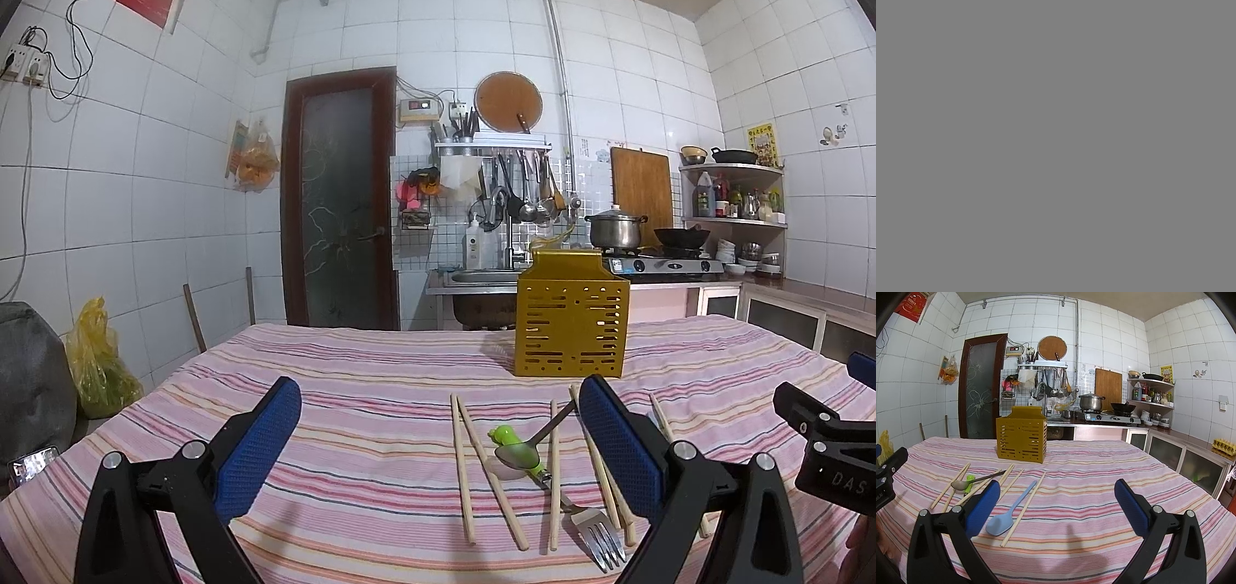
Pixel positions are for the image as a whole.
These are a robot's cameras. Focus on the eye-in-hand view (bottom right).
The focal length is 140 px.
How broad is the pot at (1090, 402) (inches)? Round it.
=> 9 inches
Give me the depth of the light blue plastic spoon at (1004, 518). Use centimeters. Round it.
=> 18 centimeters
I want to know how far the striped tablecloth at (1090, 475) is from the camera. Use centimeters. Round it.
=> 34 centimeters
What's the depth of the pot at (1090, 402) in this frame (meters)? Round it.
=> 1.35 meters
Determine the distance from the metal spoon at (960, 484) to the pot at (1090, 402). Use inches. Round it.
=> 53 inches
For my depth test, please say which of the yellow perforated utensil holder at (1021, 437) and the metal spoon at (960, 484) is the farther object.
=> the yellow perforated utensil holder
